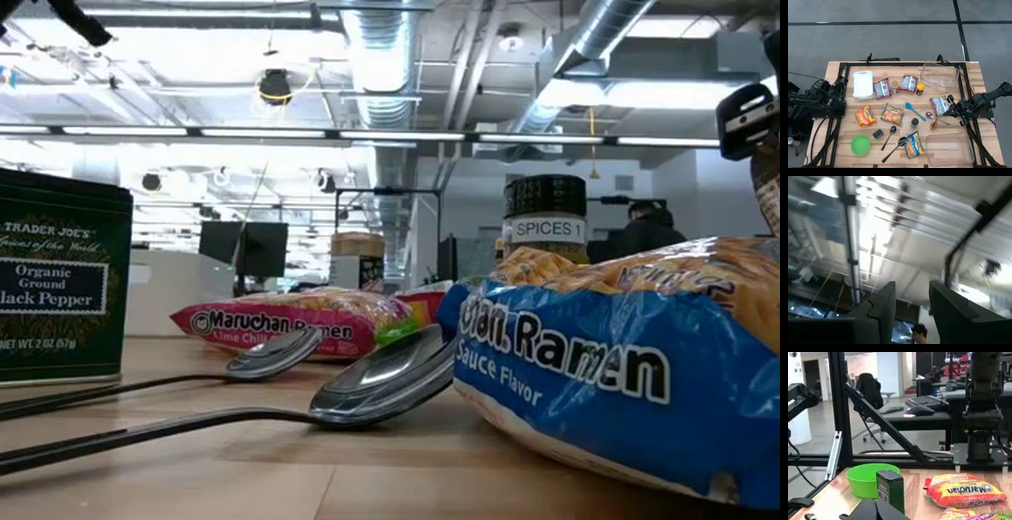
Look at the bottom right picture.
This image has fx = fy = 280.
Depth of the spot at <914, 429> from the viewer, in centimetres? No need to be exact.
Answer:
127 centimetres.
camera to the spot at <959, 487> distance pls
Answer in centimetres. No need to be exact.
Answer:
56 centimetres.
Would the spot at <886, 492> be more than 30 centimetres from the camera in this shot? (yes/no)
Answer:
Yes.
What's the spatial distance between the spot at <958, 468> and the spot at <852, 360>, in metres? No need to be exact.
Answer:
4.09 metres.
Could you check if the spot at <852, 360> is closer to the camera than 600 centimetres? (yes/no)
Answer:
Yes.
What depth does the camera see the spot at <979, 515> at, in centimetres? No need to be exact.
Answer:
44 centimetres.
